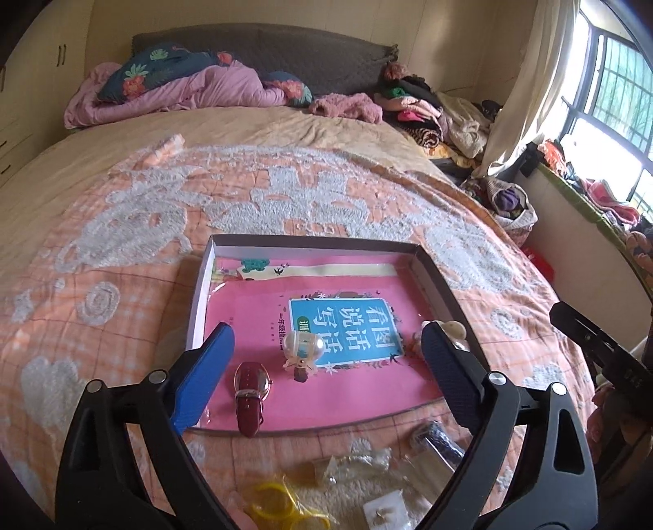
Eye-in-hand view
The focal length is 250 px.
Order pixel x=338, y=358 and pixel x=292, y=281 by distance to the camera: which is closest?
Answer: pixel x=338, y=358
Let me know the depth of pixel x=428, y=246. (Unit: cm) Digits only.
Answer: 43.6
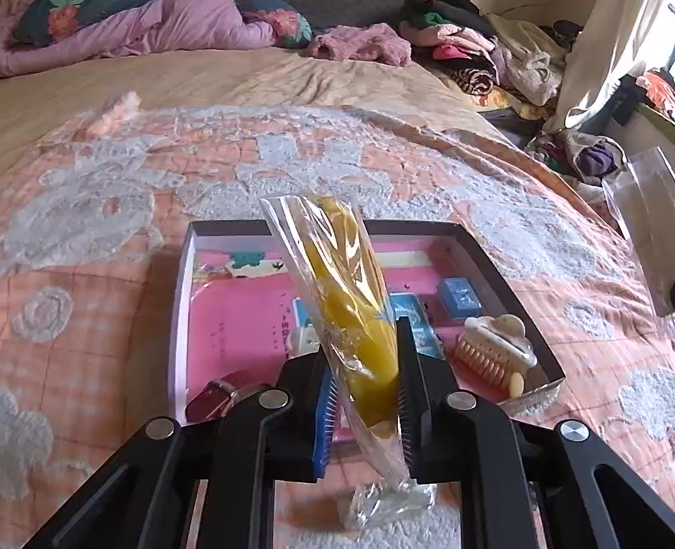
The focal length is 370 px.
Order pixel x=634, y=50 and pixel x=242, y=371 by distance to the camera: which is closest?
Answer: pixel x=242, y=371
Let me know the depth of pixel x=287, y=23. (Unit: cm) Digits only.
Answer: 119.7
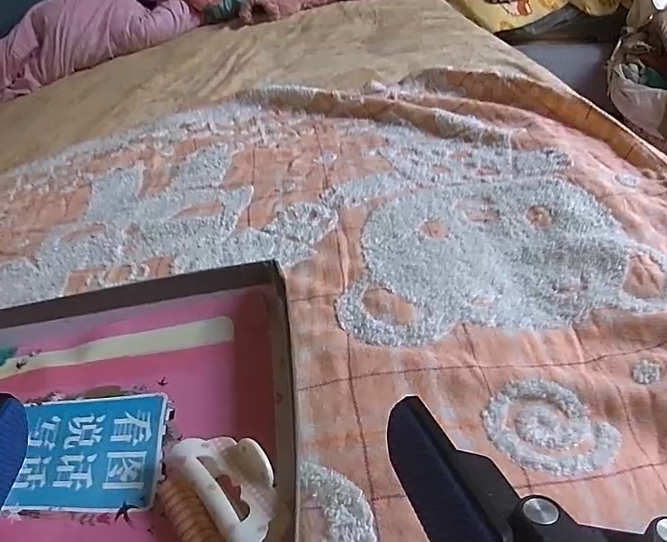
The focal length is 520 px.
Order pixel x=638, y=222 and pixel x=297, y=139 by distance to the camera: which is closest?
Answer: pixel x=638, y=222
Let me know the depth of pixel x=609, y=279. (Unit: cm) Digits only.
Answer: 32.8
